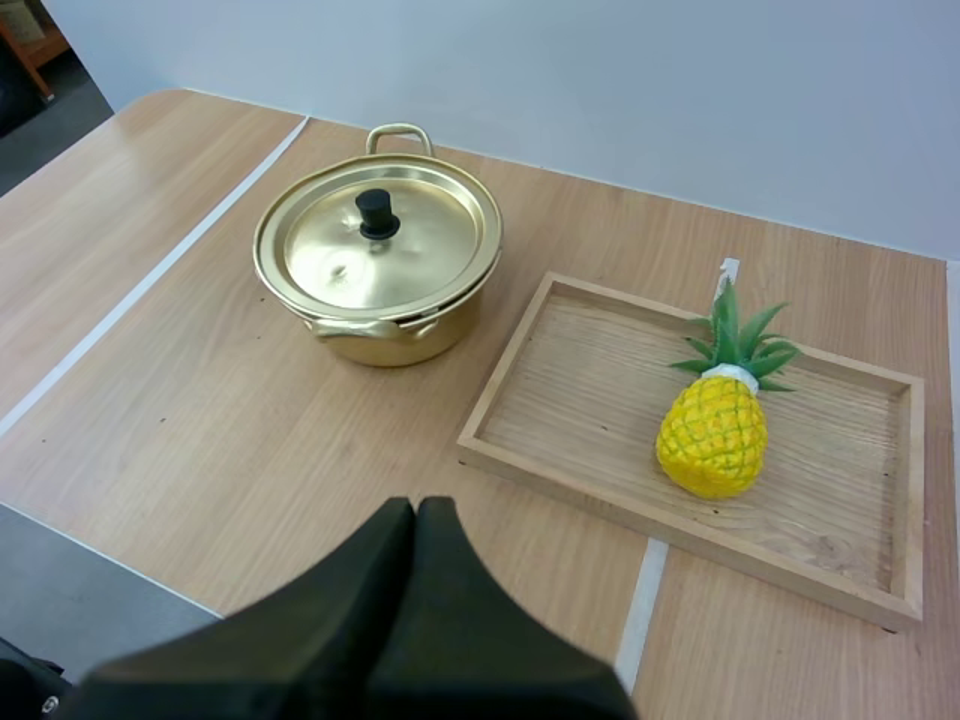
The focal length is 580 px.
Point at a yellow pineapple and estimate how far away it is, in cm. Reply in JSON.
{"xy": [711, 441], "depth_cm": 30.7}
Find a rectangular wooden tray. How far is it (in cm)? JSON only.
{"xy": [578, 396], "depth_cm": 39.4}
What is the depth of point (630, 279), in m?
0.465
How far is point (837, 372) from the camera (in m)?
0.387
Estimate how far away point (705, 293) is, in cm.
45.4
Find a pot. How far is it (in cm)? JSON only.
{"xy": [378, 248], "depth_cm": 38.6}
